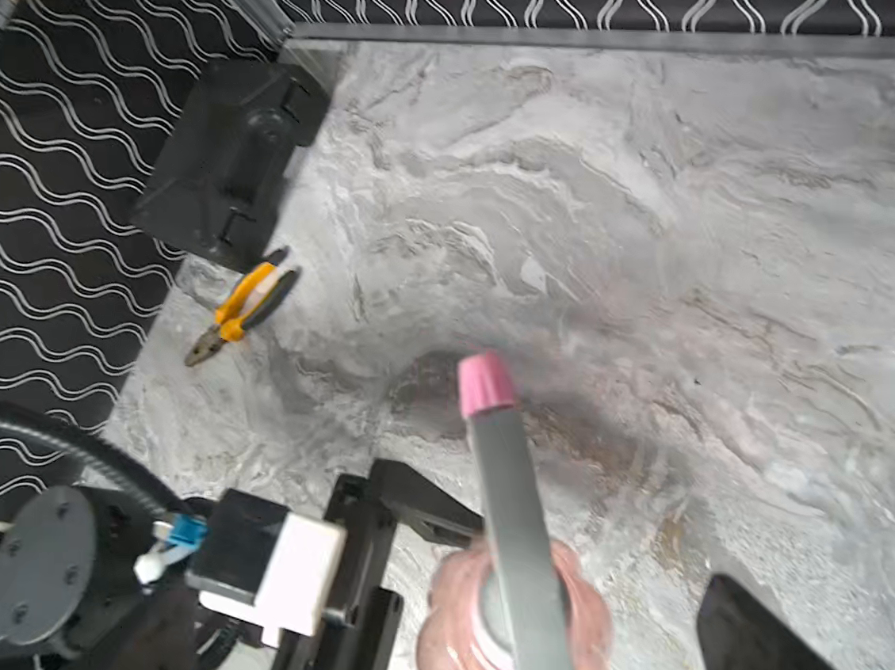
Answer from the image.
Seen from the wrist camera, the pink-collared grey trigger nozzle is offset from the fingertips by 0.016 m right.
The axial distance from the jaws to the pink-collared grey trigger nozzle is 0.020 m.
